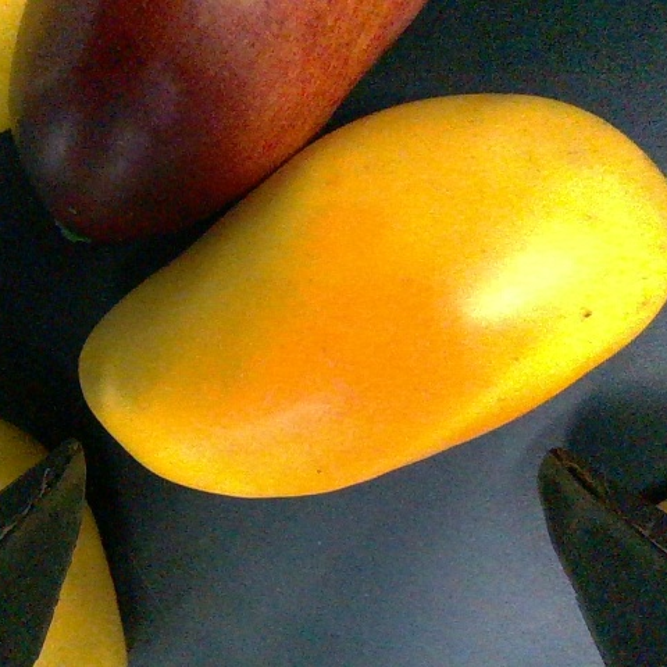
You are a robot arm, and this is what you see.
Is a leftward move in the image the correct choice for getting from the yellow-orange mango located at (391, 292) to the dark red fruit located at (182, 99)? Yes.
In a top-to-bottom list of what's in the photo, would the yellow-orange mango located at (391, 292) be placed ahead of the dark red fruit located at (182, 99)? No.
